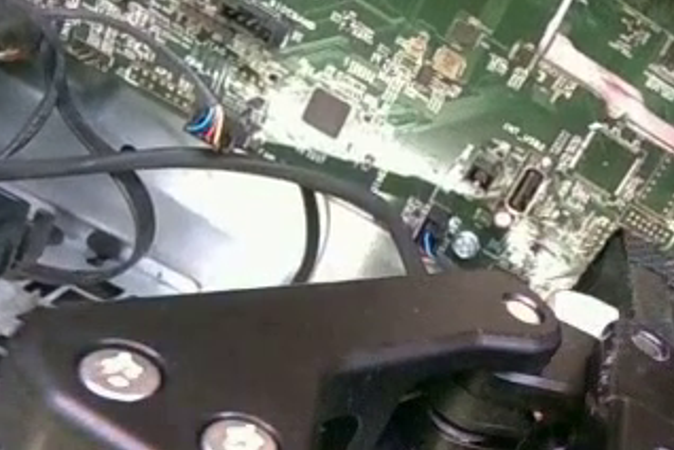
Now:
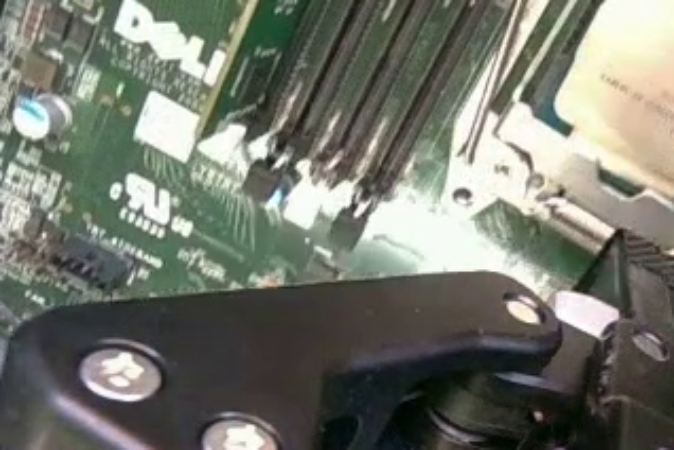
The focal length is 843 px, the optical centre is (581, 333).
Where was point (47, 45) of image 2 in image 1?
out of view
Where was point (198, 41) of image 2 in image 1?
out of view
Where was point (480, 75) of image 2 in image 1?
out of view
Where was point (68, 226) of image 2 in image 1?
out of view
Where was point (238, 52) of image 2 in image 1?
out of view
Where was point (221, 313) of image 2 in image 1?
on the gripper
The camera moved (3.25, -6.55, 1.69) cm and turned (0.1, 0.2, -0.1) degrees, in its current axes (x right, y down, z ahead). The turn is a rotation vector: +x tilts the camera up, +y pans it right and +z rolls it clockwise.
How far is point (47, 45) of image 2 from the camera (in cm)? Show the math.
Match in image 1: out of view, so can't triangulate
Estimated depth ≈ 18.7 cm
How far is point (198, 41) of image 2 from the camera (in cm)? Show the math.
Match in image 1: out of view, so can't triangulate
Estimated depth ≈ 18.7 cm
